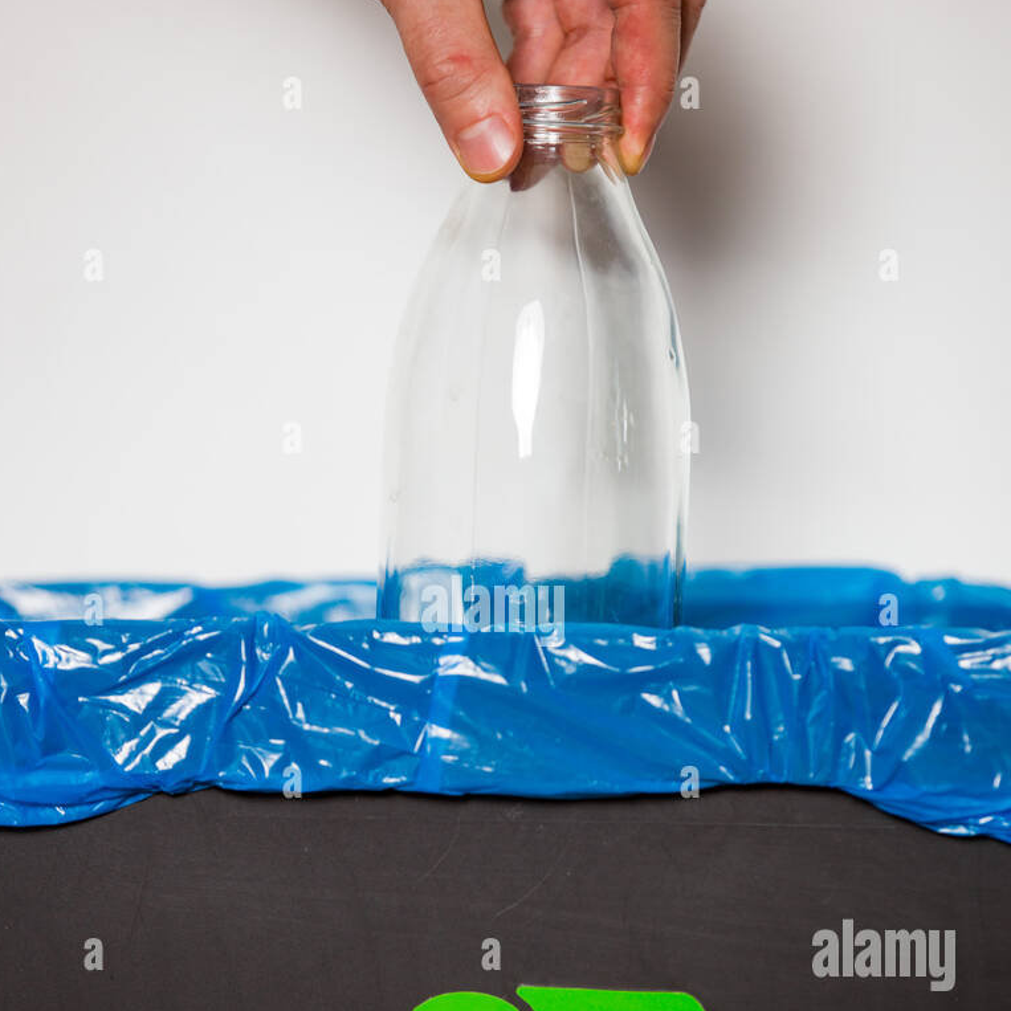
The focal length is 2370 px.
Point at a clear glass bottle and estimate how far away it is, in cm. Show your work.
Position in the image: (541, 399)
Edges: (518, 627), (566, 86)
Apparent size = √((566 - 518)² + (627 - 86)²) = 543 px
Physical size ≈ 16.0 cm
Distance = focal length · physical size / apparent size = 2370 · 16.0 / 543 = 69.8 cm
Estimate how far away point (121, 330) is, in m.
0.900
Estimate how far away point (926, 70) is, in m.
0.866
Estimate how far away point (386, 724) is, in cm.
58.4
